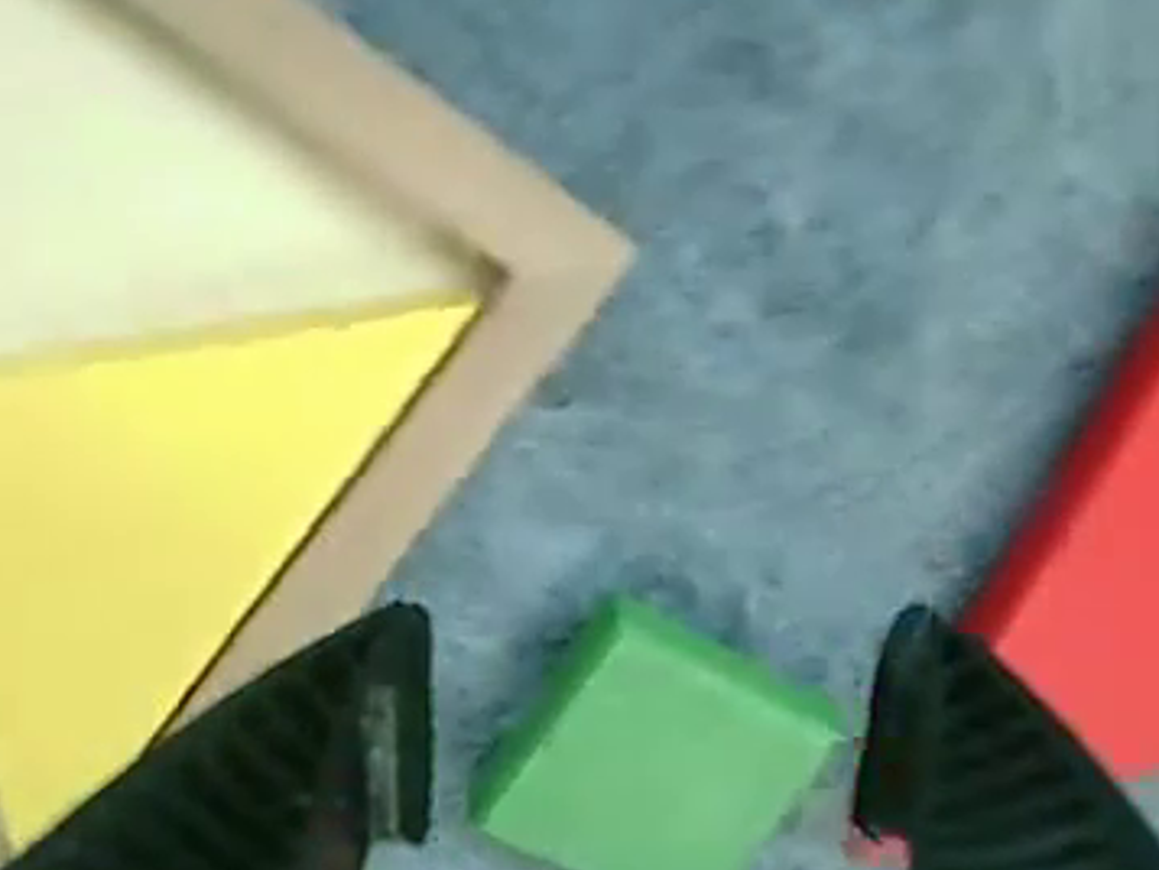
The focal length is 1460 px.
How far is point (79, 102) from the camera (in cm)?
16.3
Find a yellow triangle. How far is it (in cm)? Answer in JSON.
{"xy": [112, 504], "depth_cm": 17.1}
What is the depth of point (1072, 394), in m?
0.178
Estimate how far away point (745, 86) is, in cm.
16.6
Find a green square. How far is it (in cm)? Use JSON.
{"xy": [667, 754], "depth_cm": 18.3}
